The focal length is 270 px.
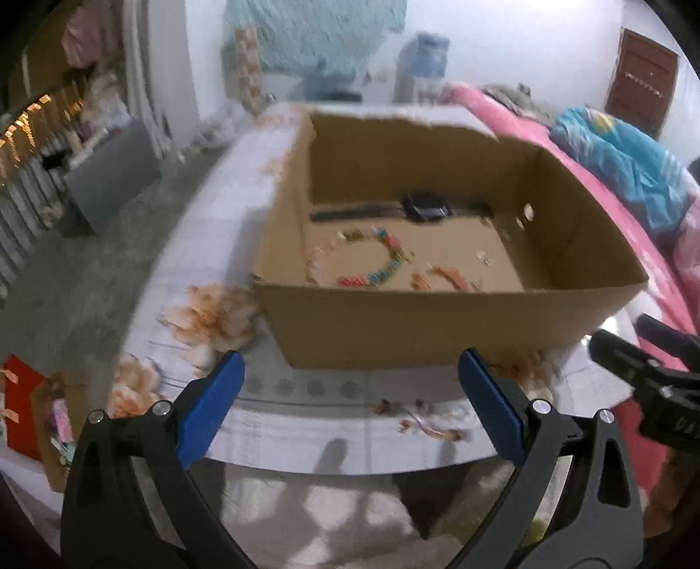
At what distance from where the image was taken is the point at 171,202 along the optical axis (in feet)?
3.437

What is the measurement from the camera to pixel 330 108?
56.1 cm

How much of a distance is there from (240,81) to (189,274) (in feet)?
6.561

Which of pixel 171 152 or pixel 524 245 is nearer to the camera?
pixel 524 245

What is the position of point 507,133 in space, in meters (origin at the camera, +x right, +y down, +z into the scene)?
(0.383, -0.361, 0.506)

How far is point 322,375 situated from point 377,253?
4.99 inches

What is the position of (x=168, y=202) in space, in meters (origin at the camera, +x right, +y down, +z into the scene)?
(-0.887, -0.381, 1.050)

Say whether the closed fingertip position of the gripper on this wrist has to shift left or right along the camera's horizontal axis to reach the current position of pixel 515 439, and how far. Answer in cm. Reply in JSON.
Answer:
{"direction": "right", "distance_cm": 4.7}

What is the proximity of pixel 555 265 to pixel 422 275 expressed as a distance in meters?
0.165

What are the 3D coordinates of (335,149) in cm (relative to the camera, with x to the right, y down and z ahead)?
(-1.7, -13.8, 26.0)

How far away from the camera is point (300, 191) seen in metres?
0.217

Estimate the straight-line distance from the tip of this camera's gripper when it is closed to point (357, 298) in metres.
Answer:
0.034

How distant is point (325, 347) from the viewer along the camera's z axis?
0.510 feet

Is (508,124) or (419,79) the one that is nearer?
(508,124)

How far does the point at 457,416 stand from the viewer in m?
0.174

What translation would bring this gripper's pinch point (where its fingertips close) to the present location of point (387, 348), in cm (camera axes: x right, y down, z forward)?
(2.2, 0.6, 2.8)

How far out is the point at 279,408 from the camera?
0.175m

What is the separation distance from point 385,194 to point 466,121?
457 millimetres

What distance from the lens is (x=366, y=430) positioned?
0.169 m

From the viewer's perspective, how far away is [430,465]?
0.500 feet

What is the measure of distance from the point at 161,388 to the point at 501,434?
9.04 inches

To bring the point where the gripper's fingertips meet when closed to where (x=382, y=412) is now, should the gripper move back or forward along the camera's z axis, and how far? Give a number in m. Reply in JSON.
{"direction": "forward", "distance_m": 0.047}

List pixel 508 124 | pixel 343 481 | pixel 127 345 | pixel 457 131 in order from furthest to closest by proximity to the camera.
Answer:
pixel 508 124 > pixel 457 131 > pixel 127 345 > pixel 343 481

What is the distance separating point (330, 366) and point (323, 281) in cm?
8.4

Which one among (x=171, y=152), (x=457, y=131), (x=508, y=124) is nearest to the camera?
(x=457, y=131)

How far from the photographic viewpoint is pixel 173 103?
1.171 metres
